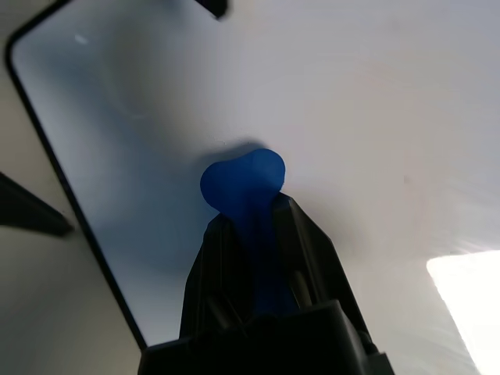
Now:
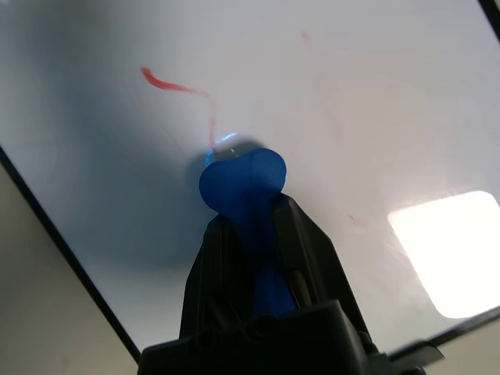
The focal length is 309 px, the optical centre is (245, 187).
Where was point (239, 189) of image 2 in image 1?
moved
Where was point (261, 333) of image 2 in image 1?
on the gripper
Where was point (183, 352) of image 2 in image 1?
on the gripper
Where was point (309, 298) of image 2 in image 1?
on the gripper
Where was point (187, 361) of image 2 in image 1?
on the gripper
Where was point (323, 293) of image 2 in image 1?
on the gripper
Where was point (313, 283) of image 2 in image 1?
on the gripper
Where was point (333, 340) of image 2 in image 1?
on the gripper
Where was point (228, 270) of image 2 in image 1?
on the gripper
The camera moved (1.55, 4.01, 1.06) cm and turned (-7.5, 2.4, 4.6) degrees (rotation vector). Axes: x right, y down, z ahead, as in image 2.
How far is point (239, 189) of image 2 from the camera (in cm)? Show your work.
In image 1: it moved, so can't triangulate
Depth by eye ≈ 12.9 cm
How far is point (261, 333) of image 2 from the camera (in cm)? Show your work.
In image 1: it moves with the camera, so can't triangulate
Depth by eye ≈ 6.5 cm
